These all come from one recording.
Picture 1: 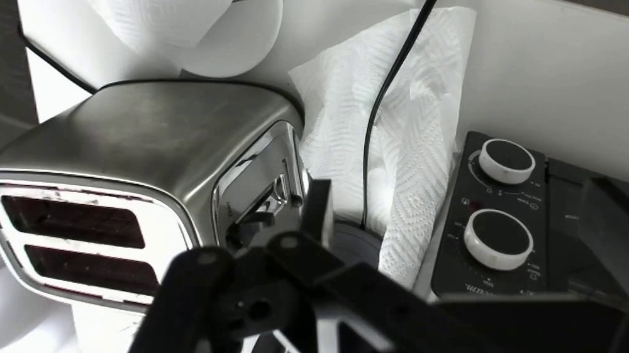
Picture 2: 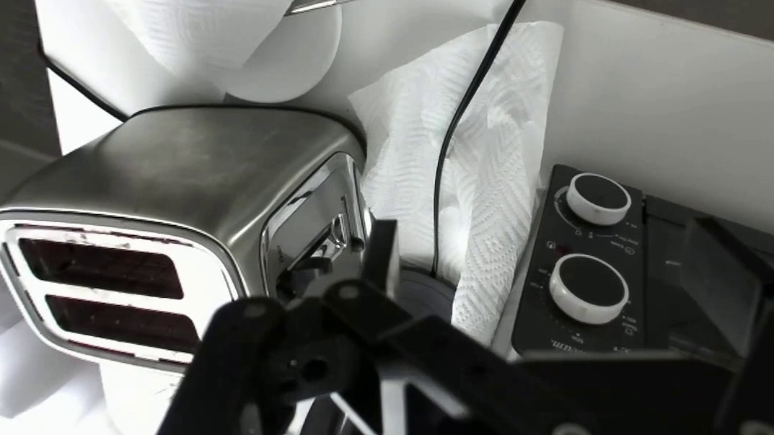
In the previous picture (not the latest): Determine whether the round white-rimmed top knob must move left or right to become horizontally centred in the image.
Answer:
Left
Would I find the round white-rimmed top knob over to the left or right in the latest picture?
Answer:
Right
